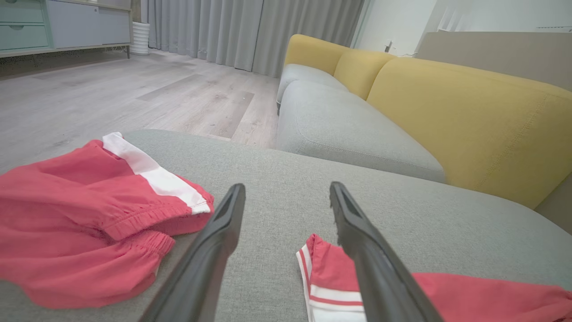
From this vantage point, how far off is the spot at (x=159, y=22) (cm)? 318.7cm.
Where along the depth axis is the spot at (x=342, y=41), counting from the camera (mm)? 3390mm.
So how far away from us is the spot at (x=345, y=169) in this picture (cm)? 46.1cm.
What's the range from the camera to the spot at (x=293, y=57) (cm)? 268.8cm.
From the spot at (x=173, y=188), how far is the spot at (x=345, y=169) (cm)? 32.8cm.
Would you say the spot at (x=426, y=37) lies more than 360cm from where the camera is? No.
